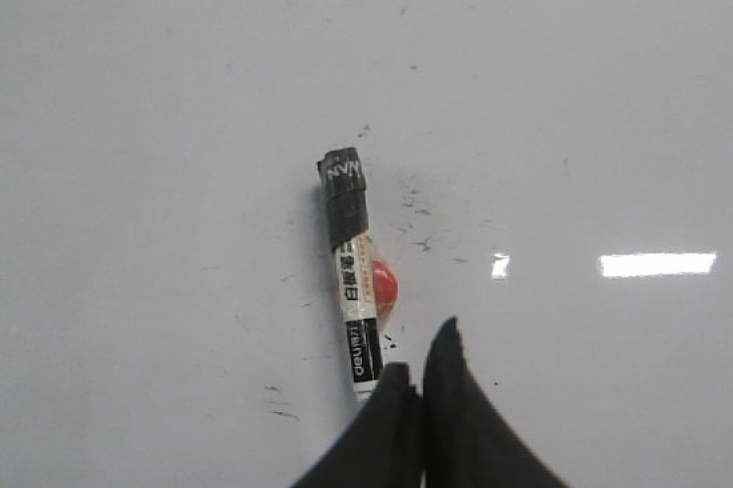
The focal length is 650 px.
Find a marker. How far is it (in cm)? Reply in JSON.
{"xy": [339, 168], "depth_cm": 29.8}
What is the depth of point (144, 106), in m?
0.33
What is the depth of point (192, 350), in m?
0.32
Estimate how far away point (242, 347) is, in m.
0.32
